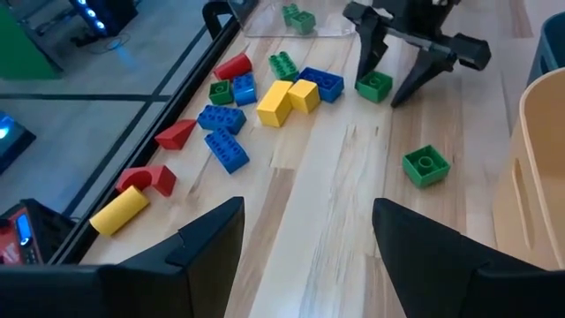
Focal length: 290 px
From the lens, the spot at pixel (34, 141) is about 2.160 m away.
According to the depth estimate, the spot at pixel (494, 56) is 0.374 m from the camera.
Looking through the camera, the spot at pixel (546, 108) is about 0.203 m away.
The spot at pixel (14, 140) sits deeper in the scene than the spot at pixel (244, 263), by 1.795 m.
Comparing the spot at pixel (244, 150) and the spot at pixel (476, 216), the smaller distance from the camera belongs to the spot at pixel (476, 216).
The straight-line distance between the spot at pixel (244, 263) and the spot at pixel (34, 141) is 2.661 m.
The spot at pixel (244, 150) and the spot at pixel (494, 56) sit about 0.353 m from each other.
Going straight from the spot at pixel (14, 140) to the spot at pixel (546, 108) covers 2.878 m.
